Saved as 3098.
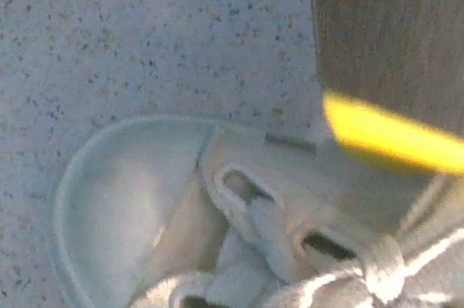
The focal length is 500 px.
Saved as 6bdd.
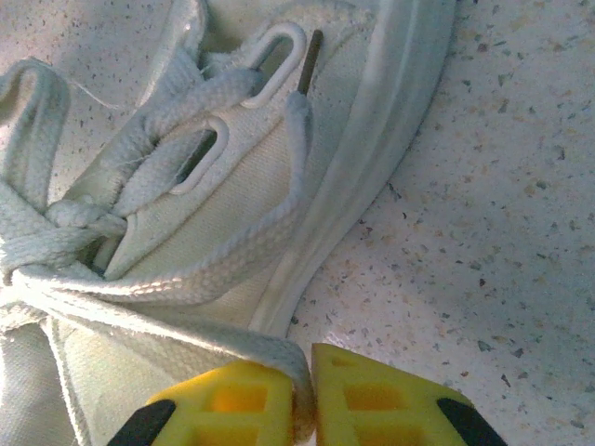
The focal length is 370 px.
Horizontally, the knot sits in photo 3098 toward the right.
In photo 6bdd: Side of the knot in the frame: left.
